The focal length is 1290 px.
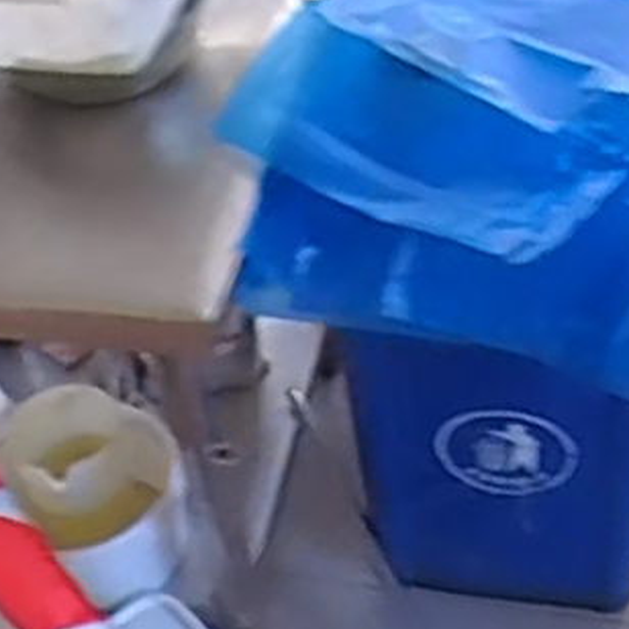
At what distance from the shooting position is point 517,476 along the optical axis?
1.633 metres

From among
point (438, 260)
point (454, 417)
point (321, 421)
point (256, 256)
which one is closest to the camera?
point (438, 260)

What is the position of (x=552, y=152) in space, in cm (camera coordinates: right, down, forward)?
(23.6, -16.1, 126.6)

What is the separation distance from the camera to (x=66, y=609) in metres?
1.302

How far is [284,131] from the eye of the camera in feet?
4.273

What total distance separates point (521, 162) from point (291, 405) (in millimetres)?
775

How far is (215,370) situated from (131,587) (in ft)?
1.220

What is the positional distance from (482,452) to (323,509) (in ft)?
1.347

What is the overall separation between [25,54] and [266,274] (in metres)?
0.315

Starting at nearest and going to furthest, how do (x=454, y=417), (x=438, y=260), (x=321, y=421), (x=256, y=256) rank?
(x=438, y=260) → (x=256, y=256) → (x=454, y=417) → (x=321, y=421)

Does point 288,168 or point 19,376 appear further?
point 19,376

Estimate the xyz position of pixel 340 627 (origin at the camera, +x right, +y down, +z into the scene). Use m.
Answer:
(0.039, 0.461, 1.920)

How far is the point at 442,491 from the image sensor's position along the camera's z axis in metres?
1.752

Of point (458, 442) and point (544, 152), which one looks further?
point (458, 442)

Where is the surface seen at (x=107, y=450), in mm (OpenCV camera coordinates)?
(-251, 165, 1615)

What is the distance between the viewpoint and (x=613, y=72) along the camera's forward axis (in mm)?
1375

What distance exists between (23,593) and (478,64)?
0.696 metres

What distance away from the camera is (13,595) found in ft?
4.270

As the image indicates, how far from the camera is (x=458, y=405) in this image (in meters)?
1.551

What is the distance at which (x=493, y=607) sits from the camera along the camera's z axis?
6.210 feet

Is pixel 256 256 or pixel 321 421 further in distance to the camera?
pixel 321 421

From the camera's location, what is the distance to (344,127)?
4.296ft

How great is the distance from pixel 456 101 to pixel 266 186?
0.698ft
